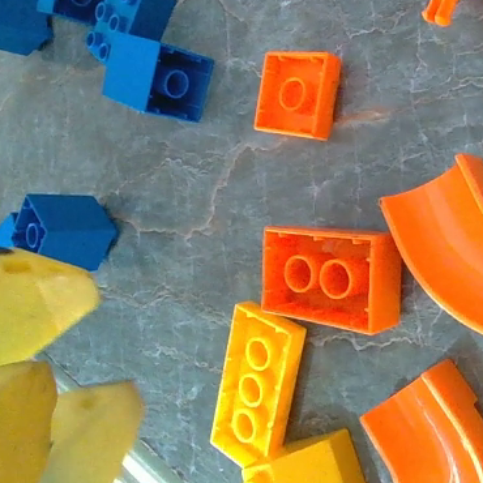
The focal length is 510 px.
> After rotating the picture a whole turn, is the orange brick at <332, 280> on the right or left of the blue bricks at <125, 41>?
right
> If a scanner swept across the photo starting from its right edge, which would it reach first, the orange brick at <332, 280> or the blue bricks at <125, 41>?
the orange brick
